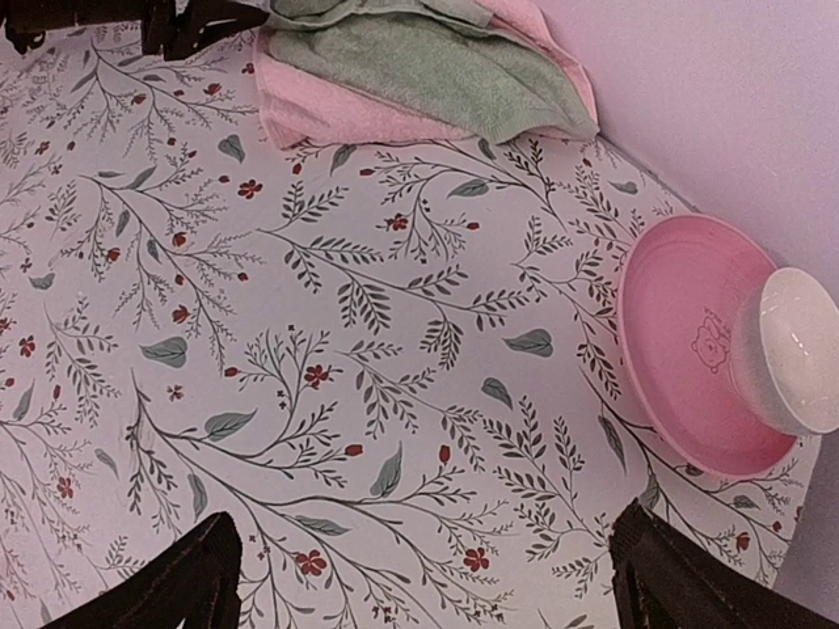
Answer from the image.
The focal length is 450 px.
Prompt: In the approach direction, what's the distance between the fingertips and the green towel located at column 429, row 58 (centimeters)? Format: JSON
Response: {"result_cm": 29.7}

